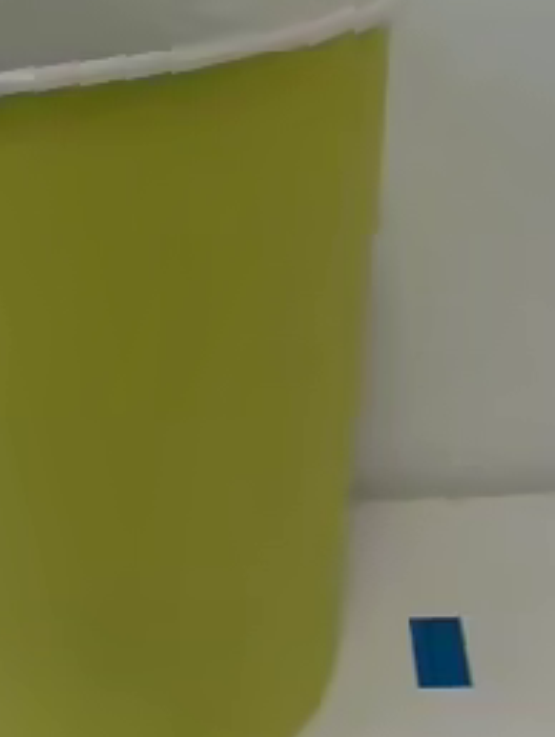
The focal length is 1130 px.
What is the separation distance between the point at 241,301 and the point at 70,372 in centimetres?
4.4

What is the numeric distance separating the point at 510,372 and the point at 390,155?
0.358 ft

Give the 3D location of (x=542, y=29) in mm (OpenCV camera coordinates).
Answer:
(94, -121, 413)

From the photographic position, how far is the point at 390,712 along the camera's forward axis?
37.9 centimetres

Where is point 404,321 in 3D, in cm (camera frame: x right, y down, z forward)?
(5.1, -1.9, 46.4)

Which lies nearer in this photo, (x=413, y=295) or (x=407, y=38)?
(x=407, y=38)

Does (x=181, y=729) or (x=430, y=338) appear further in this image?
(x=430, y=338)

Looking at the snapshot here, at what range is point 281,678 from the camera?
347 mm

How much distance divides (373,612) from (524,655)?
0.058 m

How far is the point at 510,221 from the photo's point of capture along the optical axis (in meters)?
0.446

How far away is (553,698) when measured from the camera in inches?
15.07

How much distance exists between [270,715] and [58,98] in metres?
0.211

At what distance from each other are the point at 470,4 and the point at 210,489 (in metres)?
0.217

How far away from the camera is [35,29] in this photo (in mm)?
388

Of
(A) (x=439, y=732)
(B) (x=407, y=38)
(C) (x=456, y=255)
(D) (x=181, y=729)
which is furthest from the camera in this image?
(C) (x=456, y=255)

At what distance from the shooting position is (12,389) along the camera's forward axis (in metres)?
0.262

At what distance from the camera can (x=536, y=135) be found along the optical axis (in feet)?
1.413

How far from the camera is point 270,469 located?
300mm

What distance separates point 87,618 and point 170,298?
99 millimetres

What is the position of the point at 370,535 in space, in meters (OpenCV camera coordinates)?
(0.039, 0.071, 0.476)

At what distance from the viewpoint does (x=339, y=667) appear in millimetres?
401

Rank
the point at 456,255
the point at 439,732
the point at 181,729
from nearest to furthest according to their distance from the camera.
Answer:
1. the point at 181,729
2. the point at 439,732
3. the point at 456,255
